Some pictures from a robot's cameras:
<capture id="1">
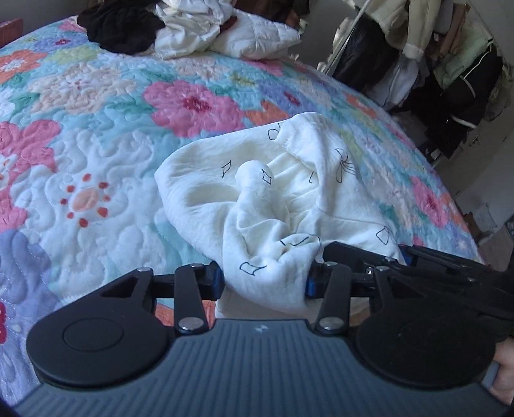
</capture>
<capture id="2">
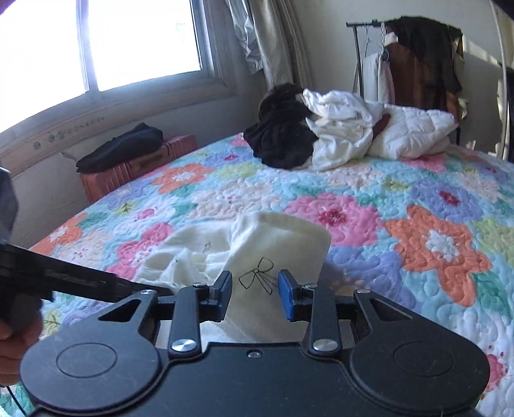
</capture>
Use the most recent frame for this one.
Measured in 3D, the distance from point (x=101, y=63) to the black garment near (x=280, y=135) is 90.0 cm.
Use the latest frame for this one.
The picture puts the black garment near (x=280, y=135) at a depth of 59.8 cm.
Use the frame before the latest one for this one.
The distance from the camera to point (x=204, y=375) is 4.2 cm.
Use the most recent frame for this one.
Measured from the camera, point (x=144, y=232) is 38.9 cm away.
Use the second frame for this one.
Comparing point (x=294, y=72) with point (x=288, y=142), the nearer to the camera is point (x=288, y=142).
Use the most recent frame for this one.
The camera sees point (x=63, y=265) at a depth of 10.5 cm.
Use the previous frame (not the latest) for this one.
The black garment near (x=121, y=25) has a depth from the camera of 35.7 cm.
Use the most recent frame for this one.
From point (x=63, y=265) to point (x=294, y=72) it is 146.8 cm.
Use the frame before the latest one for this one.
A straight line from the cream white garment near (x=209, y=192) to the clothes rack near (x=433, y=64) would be 166.1 cm long.
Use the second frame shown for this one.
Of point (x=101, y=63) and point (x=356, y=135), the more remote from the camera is point (x=101, y=63).
